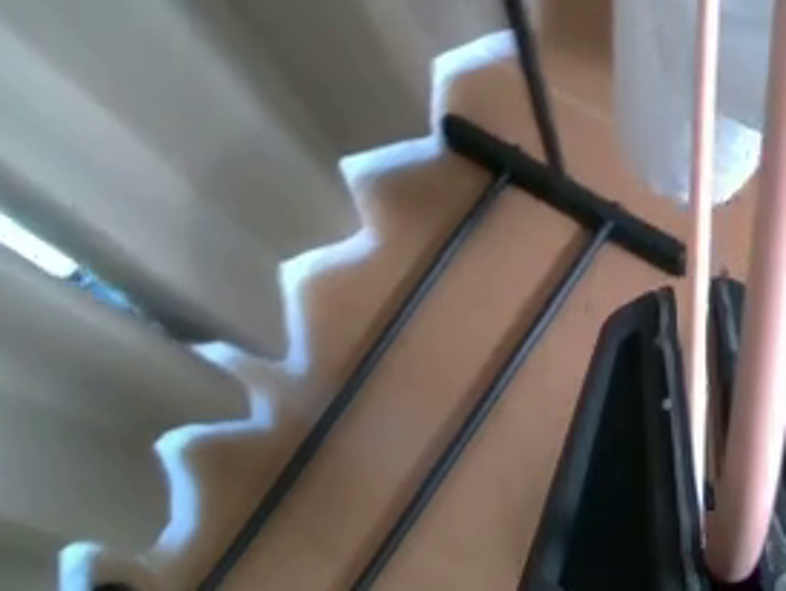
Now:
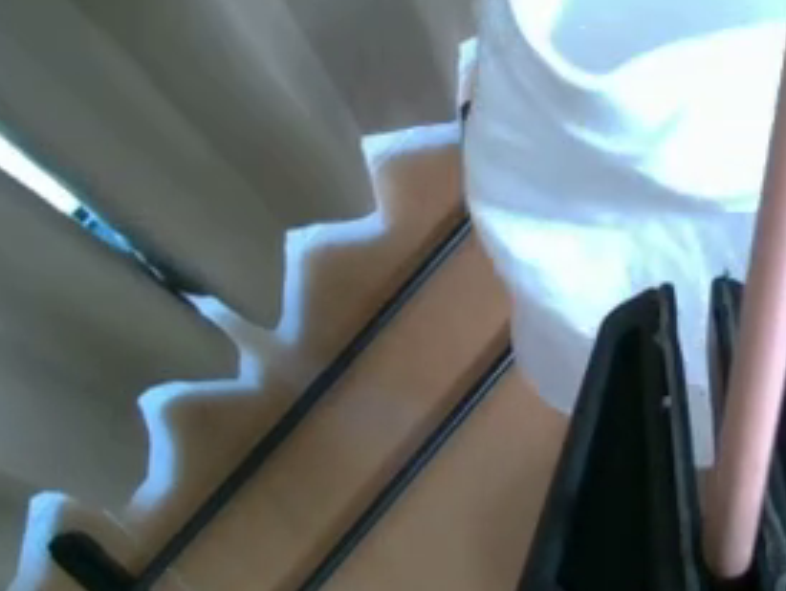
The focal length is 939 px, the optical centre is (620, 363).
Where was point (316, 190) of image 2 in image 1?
[304, 220]
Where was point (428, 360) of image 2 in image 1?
[436, 373]
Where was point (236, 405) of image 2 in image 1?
[252, 444]
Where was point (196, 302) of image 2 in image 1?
[201, 350]
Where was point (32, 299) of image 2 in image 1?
[40, 353]
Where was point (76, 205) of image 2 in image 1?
[71, 267]
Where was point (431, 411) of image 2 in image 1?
[444, 423]
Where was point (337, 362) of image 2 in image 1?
[346, 386]
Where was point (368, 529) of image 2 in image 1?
[396, 545]
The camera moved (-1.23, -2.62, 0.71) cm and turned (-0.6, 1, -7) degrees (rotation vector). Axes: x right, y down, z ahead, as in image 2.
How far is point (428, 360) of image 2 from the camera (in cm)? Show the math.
In image 1: (436, 373)
Lens distortion: small
Corrected for the turn = (436, 373) rotated by (0.6, -1, 7) degrees = (420, 340)
Parallax in y = 340 - 360 = -20 px
Pixels from centre = 340 - 363 = -23 px
Depth = (focal length · move down - pixels from centre · move ahead) / parallax = (939 · (-2.62) - (-23) · 0.71) / (-20) = (-2460.18 - (-16.33)) / (-20) = -2443.85 / (-20) = 122.2 cm
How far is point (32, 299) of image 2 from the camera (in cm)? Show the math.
In image 1: (40, 353)
Lens distortion: small
Corrected for the turn = (40, 353) rotated by (0.6, -1, 7) degrees = (23, 271)
Parallax in y = 271 - 299 = -28 px
Pixels from centre = 271 - 363 = -92 px
Depth = (focal length · move down - pixels from centre · move ahead) / parallax = (939 · (-2.62) - (-92) · 0.71) / (-28) = (-2460.18 - (-65.32)) / (-28) = -2394.86 / (-28) = 85.5 cm
